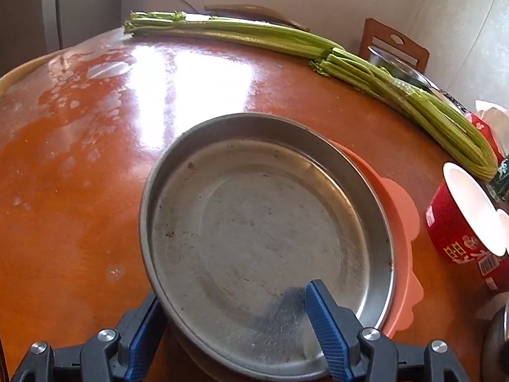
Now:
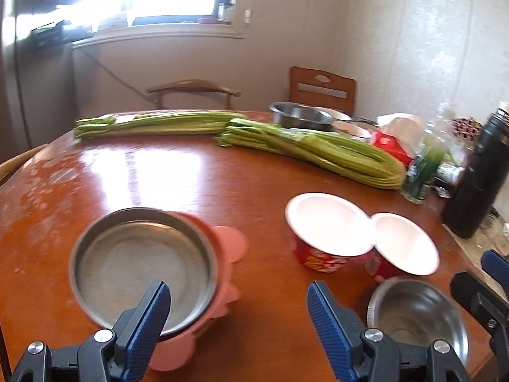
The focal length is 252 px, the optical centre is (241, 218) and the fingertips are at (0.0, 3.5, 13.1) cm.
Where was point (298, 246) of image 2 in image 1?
[444, 226]
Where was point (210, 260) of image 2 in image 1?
[384, 233]
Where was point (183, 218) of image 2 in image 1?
[347, 159]
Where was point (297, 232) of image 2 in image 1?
[460, 210]
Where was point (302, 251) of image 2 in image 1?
[451, 234]
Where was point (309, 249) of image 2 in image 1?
[464, 235]
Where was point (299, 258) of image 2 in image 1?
[441, 240]
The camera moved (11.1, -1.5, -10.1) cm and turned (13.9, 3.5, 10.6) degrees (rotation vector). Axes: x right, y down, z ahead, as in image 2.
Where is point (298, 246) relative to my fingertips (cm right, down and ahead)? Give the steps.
Same point in image 1: (444, 226)
Lens distortion: too large to triangulate
Depth ≈ 28.8 cm
Right of the camera ≈ 6.7 cm
Down from the camera ≈ 3.3 cm
From the fingertips = (right, down, depth) - fingertips = (6.7, 3.3, 28.8) - (0.0, 3.5, 13.1) = (6.7, -0.2, 15.7) cm
If I closed now, would that point be between the fingertips? no
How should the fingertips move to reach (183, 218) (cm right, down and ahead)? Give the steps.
Same point in image 1: (347, 159)
Lens distortion: large, but it has little effect on this depth
Without the rotation = (347, 159) rotated by (-13.9, -3.5, -10.6) degrees = (320, 206)
Shift in x = 320 - 183 = 137 px
Pixels from centre = 320 - 241 = 79 px
Depth = (focal length × move right - pixels from centre × move ahead) / shift = (252 × 11.1 - 79 × (-10.1)) / 137 = (2797.2 - (-797.9)) / 137 = 3595.1 / 137 = 26.2 cm
Right of the camera = (x - centre x) × depth / focal length = (183 - 241) × 26.2 / 252 = -6.0 cm
Down from the camera = (y - centre y) × depth / focal length = (218 - 218) × 26.2 / 252 = 0.0 cm
From the fingertips = (right, down, depth) - fingertips = (-6.0, 0.0, 26.2) - (0.0, 3.5, 13.1) = (-6.0, -3.5, 13.1) cm
If I closed now, would that point be between the fingertips? no
